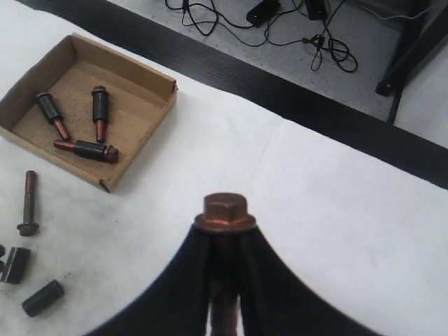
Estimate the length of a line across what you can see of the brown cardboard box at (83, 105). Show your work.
Physical size ≈ 16.5 cm
Edge pixels: (24, 74), (148, 139)
Size in the image = √((148 - 24)² + (139 - 74)²) = 140 px
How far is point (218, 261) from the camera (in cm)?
10.5
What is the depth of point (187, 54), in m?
0.494
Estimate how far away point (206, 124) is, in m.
0.444
